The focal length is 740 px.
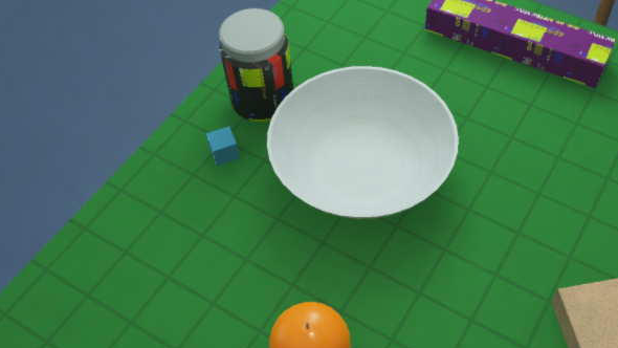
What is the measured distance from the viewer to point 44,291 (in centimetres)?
67.5

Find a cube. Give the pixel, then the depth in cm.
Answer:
(222,146), 72.8 cm

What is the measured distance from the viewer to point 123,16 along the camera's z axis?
2060 millimetres

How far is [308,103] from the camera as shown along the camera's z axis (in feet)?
2.428

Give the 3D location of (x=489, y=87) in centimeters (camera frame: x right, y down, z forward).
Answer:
(19.5, -9.3, 78.3)

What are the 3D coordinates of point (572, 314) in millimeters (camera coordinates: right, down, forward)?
(217, 116, 599)

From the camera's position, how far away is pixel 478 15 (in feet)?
2.619

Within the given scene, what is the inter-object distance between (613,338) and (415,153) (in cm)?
25.0

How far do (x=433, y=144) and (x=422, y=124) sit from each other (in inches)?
1.04

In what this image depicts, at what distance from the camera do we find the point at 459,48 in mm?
819

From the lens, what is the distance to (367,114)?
75.5 centimetres

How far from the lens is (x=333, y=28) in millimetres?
848

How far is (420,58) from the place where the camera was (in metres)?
0.814

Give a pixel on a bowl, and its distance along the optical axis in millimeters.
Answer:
(362,142), 746 millimeters
